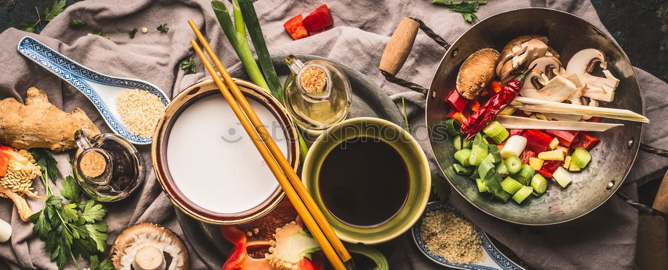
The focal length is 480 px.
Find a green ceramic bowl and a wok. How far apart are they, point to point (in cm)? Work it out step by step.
Green ceramic bowl: at (401, 148), depth: about 35.5 cm
Wok: at (566, 46), depth: about 41.4 cm
Gap across the image: about 17.4 cm
Depth gap = 41.4 - 35.5 = 5.9 cm
Total distance = sqrt(gap across the image^2 + depth gap^2) = sqrt(17.4^2 + 5.9^2) = 18.4 cm
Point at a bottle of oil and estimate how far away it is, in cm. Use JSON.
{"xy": [316, 94], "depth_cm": 34.9}
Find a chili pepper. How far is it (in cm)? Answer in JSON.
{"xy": [493, 107], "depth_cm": 38.7}
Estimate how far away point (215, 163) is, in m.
0.349
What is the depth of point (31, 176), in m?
0.415
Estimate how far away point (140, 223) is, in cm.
40.7
